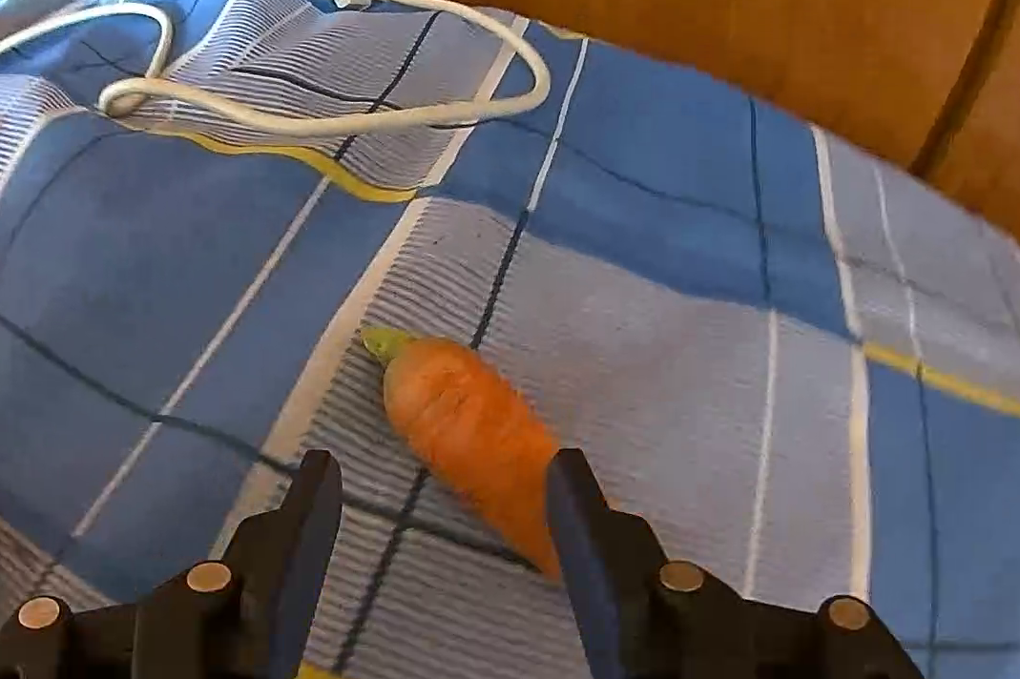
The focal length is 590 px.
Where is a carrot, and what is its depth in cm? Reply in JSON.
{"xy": [449, 406], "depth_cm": 13.6}
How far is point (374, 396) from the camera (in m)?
0.16
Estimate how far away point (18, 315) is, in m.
0.16
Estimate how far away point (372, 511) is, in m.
0.14
